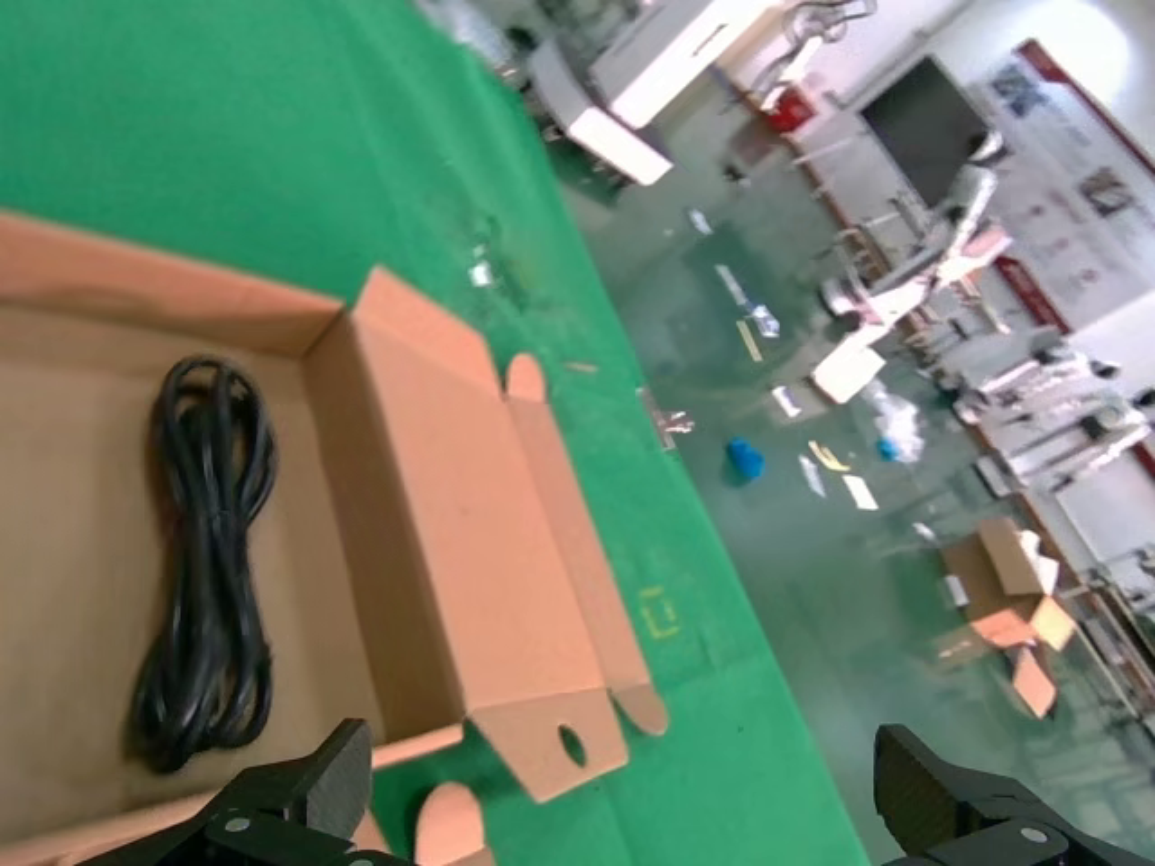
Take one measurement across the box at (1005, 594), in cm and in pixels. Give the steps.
Real size ~ 60.6 cm
Edge pixels: (969, 535), (1032, 638)
Apparent size = sqrt((1032 - 969)**2 + (638 - 535)**2) = 121 px
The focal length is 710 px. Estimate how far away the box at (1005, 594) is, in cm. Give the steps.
Distance from the camera = focal length * real size / apparent size = 710 * 60.6 / 121 = 355.6 cm
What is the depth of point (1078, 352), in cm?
584.5
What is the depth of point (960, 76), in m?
6.483
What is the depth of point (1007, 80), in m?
6.263
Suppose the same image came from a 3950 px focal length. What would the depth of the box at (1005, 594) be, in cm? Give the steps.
Distance from the camera = focal length * real size / apparent size = 3950 * 60.6 / 121 = 1978.3 cm
